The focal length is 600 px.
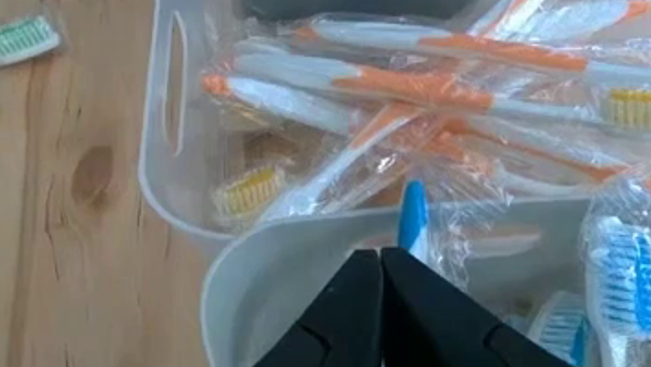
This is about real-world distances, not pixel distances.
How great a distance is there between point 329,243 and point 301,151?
75 mm

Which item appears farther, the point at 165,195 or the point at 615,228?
the point at 165,195

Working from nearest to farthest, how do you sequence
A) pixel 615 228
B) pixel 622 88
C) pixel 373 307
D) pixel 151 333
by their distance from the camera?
pixel 373 307 < pixel 615 228 < pixel 622 88 < pixel 151 333

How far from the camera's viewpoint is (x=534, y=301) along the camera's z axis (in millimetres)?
190

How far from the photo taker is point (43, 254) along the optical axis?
0.24m

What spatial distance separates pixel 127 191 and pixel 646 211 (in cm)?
19.3

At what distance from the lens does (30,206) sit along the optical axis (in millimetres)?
246

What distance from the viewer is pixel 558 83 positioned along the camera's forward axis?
0.20 m

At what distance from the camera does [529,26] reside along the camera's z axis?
0.753ft

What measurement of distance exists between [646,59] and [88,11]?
25.5 cm

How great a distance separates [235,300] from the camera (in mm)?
159

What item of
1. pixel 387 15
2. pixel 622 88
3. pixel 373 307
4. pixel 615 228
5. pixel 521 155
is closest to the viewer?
pixel 373 307

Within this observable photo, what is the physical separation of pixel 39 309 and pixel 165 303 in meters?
0.05

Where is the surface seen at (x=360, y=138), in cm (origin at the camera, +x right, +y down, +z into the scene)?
(1.2, -1.6, 21.1)

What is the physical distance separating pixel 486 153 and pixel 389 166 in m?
0.03

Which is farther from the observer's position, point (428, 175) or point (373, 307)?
point (428, 175)

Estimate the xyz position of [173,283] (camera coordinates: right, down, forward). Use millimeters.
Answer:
(-59, 38, 230)

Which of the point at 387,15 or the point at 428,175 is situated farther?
the point at 387,15

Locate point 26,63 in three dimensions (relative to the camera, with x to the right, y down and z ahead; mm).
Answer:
(-144, -58, 283)

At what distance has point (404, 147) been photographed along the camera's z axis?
0.695 ft

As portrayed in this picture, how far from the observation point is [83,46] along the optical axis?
288 millimetres

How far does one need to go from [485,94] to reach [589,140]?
3.7cm

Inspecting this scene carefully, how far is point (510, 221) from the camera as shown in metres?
0.16
